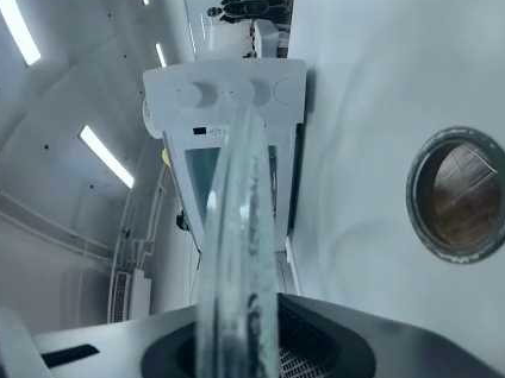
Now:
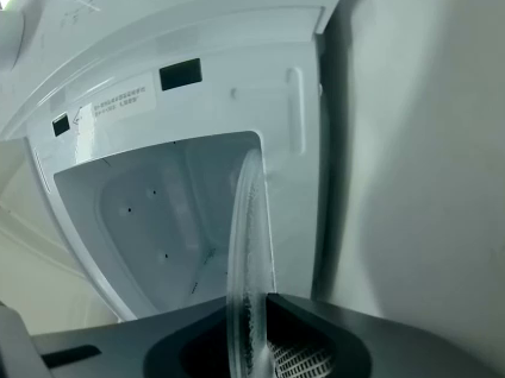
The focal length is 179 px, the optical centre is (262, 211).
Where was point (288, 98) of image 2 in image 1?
[287, 138]
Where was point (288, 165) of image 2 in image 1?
[285, 155]
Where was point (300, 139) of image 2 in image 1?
[289, 149]
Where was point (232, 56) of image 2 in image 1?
[274, 126]
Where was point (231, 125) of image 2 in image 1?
[271, 144]
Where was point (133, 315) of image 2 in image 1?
[201, 225]
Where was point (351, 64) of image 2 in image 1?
[305, 129]
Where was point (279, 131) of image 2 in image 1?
[284, 146]
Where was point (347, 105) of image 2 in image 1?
[303, 139]
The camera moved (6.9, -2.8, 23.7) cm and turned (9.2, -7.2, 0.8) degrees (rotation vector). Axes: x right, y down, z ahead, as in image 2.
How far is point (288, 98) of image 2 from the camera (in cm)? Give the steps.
Match in image 1: (287, 138)
Lens distortion: too large to triangulate
Depth by eye ≈ 7.4 cm
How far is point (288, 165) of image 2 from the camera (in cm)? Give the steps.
Match in image 1: (285, 155)
Lens distortion: small
Without the rotation = (285, 155) rotated by (-9.2, 7.2, -0.8) degrees = (307, 184)
Disparity in x = 307 - 288 = 19 px
Pixels from centre = 307 - 262 = 45 px
Depth = (focal length · move right - pixels from centre · move ahead) / disparity = (179 · 6.9 - 45 · 23.7) / 19 = (1235.1 - 1066.5) / 19 = 168.6 / 19 = 8.9 cm
